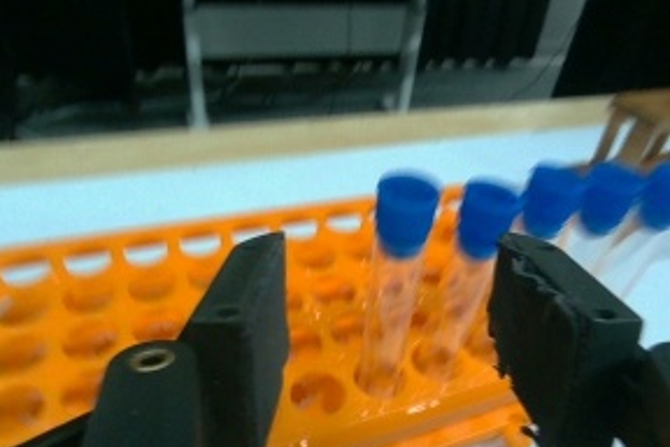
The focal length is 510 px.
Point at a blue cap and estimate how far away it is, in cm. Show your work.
Location: (408, 201)
Edge pixels: (401, 257), (410, 174)
Size in pixels = √((410 − 401)² + (257 − 174)²) = 83 px
Actual size ≈ 2.2 cm
Depth = focal length × actual size ÷ size in pixels = 510 × 2.2 ÷ 83 = 13.5 cm
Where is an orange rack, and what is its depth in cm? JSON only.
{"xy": [66, 299], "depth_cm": 19.0}
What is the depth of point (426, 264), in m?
0.225
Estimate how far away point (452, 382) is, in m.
0.175
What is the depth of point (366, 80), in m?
2.224
